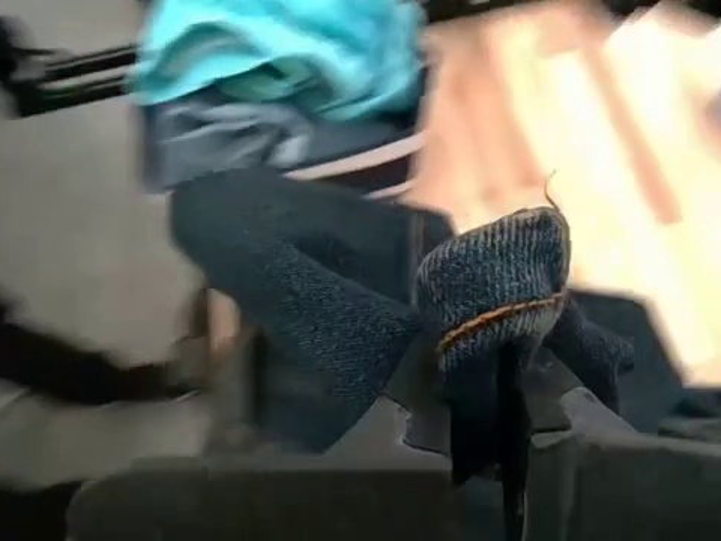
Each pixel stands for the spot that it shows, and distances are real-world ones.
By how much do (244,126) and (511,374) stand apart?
424mm

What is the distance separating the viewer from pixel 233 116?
453mm

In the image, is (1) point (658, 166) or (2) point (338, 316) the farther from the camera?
(1) point (658, 166)

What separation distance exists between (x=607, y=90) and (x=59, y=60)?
75.3 centimetres

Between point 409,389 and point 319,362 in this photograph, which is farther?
point 319,362

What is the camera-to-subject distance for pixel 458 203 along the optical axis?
22.66 inches

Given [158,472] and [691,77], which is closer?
[158,472]

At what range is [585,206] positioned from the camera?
54.1 centimetres

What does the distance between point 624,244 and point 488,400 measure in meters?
0.52

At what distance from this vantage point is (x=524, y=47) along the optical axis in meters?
0.65

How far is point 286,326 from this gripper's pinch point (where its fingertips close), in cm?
6.0

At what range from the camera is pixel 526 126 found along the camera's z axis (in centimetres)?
60.0

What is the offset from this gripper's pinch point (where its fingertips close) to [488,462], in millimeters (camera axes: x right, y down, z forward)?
(2, 12, -30)

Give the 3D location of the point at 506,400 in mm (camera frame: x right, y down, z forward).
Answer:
(23, 20, 73)

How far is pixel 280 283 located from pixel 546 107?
564 millimetres

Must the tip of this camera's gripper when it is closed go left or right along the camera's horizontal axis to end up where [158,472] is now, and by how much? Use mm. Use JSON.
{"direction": "left", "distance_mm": 33}

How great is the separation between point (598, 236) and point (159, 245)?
1.35 m

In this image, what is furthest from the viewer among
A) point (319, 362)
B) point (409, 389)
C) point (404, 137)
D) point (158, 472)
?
point (404, 137)

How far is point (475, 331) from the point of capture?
8.8cm

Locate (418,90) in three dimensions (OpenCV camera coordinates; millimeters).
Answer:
(60, -185, 496)

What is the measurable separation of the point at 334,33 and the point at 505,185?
10.21 inches

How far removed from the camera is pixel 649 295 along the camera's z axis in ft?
1.59

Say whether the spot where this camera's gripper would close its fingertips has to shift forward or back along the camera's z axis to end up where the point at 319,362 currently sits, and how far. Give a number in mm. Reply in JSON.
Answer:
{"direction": "forward", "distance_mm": 32}

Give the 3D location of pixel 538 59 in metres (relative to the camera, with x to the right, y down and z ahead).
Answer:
(0.242, -0.287, 0.639)

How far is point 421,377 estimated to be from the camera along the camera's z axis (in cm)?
8.0

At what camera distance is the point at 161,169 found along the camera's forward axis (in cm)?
49.4

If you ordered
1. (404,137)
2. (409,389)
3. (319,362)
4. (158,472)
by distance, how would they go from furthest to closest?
(404,137)
(319,362)
(409,389)
(158,472)
